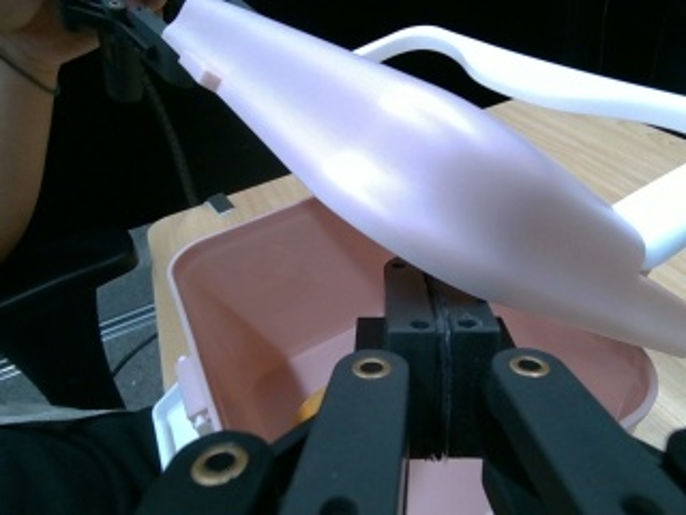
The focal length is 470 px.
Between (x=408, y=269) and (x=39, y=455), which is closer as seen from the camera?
(x=408, y=269)

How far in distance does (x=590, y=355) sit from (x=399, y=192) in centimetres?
16.2

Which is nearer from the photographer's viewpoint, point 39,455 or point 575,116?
point 39,455

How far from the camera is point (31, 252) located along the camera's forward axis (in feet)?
1.506

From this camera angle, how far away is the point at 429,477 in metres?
0.271

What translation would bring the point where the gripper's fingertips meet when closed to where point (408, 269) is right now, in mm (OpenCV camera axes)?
(-5, -4, -9)

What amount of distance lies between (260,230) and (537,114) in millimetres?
485

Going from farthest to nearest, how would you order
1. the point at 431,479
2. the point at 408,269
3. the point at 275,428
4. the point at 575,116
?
the point at 575,116 → the point at 275,428 → the point at 431,479 → the point at 408,269

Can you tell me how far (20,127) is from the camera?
366 millimetres

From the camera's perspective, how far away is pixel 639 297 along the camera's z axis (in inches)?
3.81

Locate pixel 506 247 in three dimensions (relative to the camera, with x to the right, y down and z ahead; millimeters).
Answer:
(29, -2, 79)

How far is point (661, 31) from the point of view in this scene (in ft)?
4.570

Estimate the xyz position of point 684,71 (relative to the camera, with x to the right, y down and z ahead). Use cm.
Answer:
(107.9, -58.7, 136.8)

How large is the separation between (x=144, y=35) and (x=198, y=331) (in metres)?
0.158

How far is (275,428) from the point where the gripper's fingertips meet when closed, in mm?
238

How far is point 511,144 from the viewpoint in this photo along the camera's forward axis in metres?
0.074

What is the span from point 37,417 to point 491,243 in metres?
0.441

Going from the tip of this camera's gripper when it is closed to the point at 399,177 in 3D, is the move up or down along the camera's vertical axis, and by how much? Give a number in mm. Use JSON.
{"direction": "up", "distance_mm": 20}

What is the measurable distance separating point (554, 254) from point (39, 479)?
1.172 feet

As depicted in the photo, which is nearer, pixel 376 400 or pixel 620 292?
pixel 376 400

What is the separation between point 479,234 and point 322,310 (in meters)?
0.279

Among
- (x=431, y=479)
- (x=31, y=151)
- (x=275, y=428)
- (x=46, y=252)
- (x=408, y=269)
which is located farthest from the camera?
(x=46, y=252)

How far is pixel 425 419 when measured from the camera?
0.078 meters

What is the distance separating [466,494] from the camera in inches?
10.19

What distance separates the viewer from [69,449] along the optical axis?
0.365 metres

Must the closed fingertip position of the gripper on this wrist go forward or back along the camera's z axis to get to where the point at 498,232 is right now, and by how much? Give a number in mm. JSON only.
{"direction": "back", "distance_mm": 33}

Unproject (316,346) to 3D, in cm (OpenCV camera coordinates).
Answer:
(-2.0, 6.8, 36.3)
